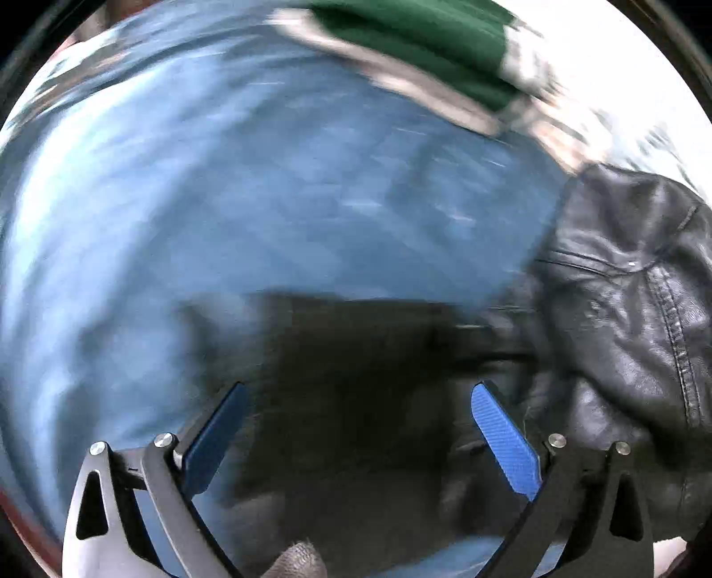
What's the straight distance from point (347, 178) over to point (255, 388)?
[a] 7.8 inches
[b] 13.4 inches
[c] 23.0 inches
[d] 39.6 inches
[a] 7.8 inches
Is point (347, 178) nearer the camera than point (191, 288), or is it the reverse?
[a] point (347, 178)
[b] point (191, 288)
[b] point (191, 288)
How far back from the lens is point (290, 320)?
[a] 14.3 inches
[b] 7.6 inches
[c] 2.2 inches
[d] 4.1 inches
[b] 7.6 inches
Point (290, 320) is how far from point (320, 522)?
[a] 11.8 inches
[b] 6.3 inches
[b] 6.3 inches
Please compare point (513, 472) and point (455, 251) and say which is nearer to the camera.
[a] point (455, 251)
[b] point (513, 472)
[b] point (513, 472)
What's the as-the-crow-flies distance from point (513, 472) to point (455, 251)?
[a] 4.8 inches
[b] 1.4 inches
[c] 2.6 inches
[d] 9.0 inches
[d] 9.0 inches
